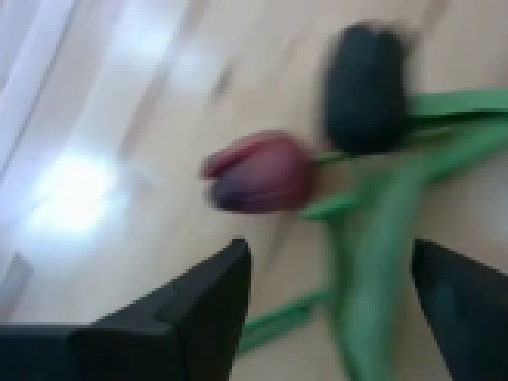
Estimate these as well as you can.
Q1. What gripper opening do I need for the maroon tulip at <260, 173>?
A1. approximately 4.3 cm

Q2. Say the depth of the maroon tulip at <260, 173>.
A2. approximately 12.9 cm

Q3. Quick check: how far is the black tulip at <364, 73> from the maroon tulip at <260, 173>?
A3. approximately 5.1 cm

